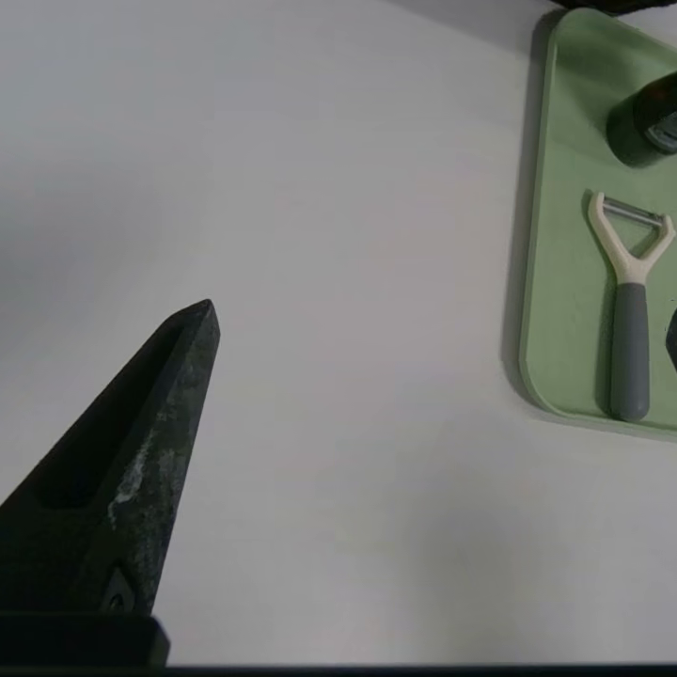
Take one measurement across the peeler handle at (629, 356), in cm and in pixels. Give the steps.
Physical size ≈ 8.4 cm
Edges: (629, 283), (629, 420)
Size in pixels = 420 − 283 = 137 px
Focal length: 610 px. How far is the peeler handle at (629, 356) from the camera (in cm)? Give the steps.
Depth = focal length × physical size / size in pixels = 610 × 8.4 / 137 = 37.4 cm
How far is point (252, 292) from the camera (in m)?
0.298
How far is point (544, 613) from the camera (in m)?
0.340
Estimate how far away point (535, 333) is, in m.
0.357
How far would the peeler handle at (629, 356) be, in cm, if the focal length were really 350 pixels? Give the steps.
Depth = focal length × physical size / size in pixels = 350 × 8.4 / 137 = 21.5 cm
